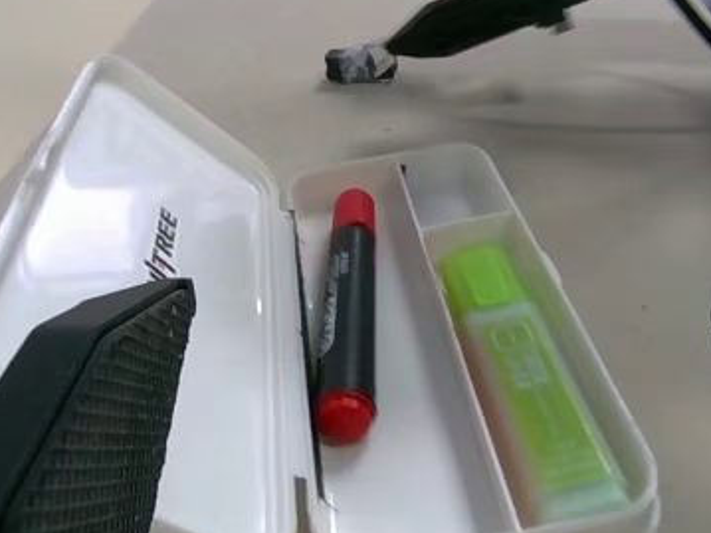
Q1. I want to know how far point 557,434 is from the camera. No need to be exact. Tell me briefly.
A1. Point 557,434 has a depth from the camera of 0.20 metres.

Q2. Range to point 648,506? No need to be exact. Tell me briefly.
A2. Point 648,506 sits 0.18 metres from the camera.

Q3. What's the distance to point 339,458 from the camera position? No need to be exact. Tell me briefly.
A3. Measured from the camera, point 339,458 is 0.22 metres away.

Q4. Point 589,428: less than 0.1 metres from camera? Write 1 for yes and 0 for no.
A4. 0

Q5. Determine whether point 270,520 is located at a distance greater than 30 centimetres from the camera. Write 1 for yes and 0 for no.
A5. 0

